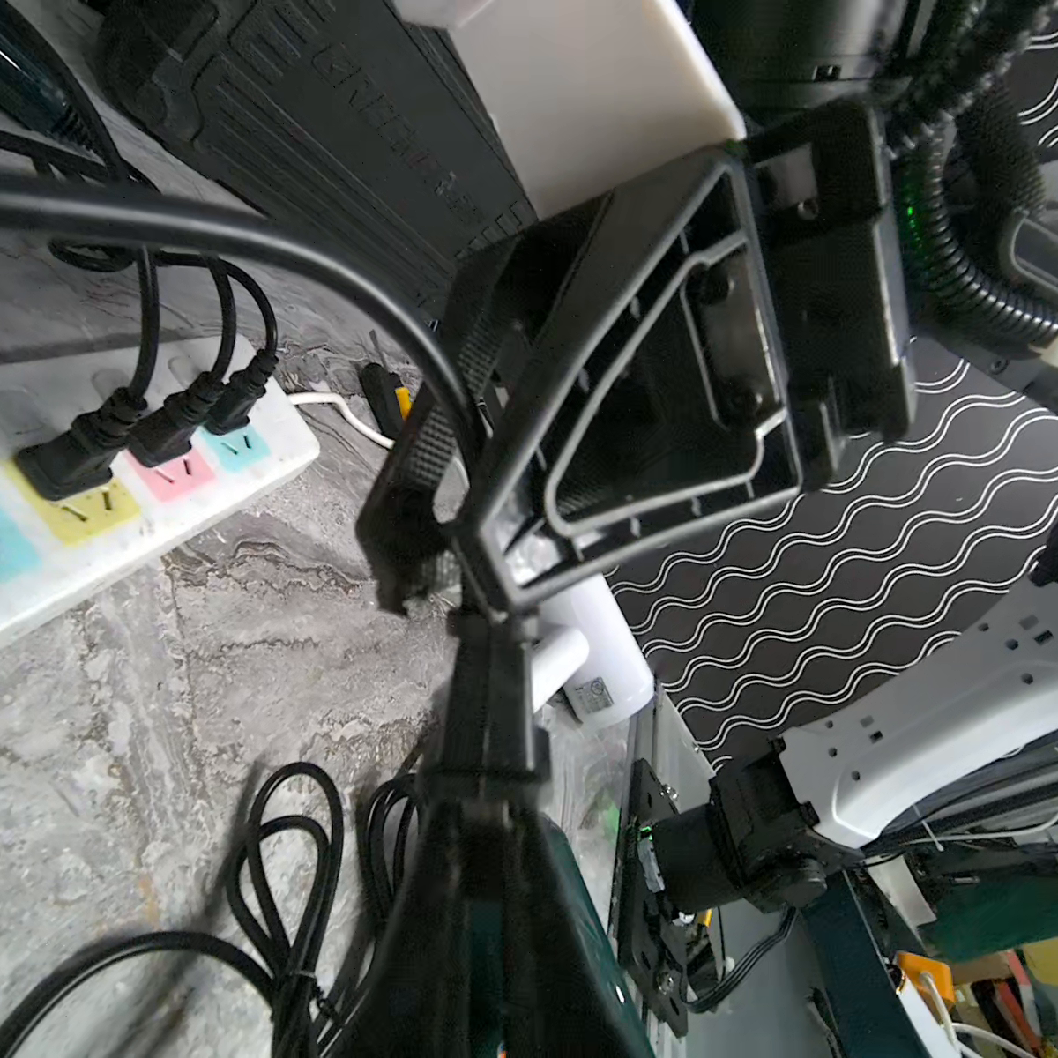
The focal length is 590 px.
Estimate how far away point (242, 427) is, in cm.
29.0
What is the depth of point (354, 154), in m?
0.46
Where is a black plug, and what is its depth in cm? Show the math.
Location: (69, 465)
Endpoints: (33, 485), (136, 420)
Apparent size = sqrt((136 - 33)^2 + (485 - 420)^2) = 122 px
True size: about 3.8 cm
Depth = focal length * true size / apparent size = 590 * 3.8 / 122 = 18.4 cm
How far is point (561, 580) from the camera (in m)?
0.12
